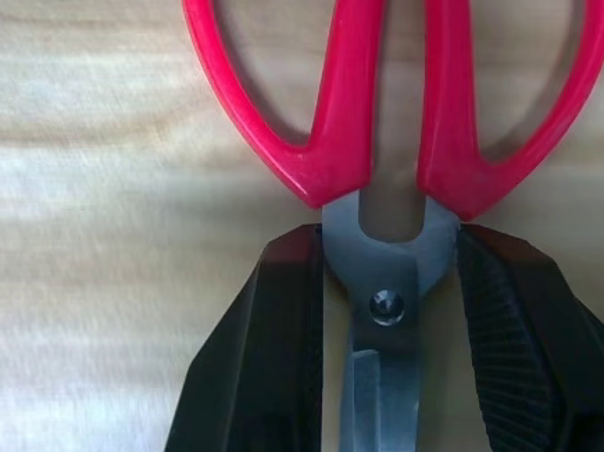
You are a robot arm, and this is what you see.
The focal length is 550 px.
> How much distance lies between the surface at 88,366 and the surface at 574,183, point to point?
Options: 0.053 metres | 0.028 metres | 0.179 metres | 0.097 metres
0.097 metres
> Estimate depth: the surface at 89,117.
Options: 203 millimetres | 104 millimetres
104 millimetres
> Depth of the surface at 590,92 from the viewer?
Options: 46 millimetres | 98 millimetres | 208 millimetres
98 millimetres
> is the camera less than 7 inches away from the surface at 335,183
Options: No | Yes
Yes
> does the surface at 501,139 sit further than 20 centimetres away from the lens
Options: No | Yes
No
